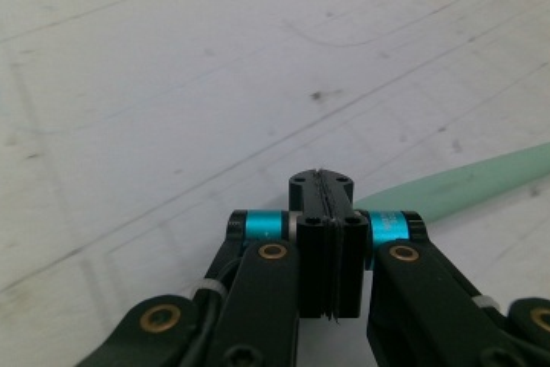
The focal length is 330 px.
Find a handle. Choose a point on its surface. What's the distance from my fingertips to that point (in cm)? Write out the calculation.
Where the fingertips would meet: at (314, 205), depth ≈ 11.4 cm
Handle: at (488, 175), depth ≈ 12.3 cm
Forward = object depth − fingertip depth = 12.3 − 11.4 = 0.9 cm
Right of the fingertips ≈ 6.6 cm
Down from the fingertips ≈ -1.1 cm
Straight-line distance = √(forward² + right² + down²) = √(0.9² + 6.6² + (-1.1)²) = 6.8 cm
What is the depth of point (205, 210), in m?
0.116
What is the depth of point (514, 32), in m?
0.163
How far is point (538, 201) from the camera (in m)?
0.117
